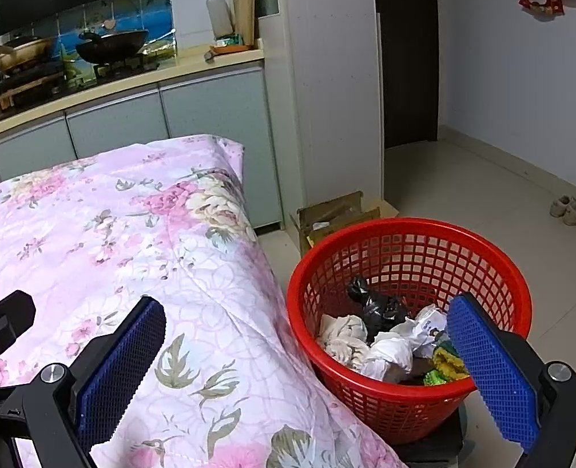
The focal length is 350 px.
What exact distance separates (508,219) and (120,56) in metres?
1.85

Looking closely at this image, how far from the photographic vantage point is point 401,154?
214.8 cm

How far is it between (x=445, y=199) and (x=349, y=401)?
158.4 centimetres

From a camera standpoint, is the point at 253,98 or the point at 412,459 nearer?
the point at 412,459

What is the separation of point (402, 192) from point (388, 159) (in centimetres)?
44.2

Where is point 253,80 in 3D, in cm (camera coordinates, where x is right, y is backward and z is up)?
(-13.1, -118.8, 55.0)

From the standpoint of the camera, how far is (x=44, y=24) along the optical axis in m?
1.18

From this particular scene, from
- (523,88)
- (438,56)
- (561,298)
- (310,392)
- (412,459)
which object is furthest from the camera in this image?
(438,56)

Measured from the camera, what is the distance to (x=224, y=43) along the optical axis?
144.2 centimetres

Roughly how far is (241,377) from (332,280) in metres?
0.17

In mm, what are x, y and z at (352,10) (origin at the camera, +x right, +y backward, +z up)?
(190, -904, 678)

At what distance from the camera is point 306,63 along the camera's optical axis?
0.96 meters

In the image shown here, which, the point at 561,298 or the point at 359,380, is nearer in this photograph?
the point at 359,380

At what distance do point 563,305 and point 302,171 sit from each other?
105.1 centimetres

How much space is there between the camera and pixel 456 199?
5.282ft

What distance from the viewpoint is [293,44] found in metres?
0.92

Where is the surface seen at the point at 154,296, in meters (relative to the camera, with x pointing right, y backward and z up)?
(-0.109, -0.271, -0.052)

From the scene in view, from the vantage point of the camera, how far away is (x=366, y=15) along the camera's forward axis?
3.033 feet

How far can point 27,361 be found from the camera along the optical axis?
21.7cm

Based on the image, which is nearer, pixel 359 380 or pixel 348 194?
pixel 359 380

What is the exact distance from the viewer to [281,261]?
138.7 cm

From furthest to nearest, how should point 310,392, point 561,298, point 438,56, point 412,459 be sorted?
point 438,56 → point 561,298 → point 412,459 → point 310,392

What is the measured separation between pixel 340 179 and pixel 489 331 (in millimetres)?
1154
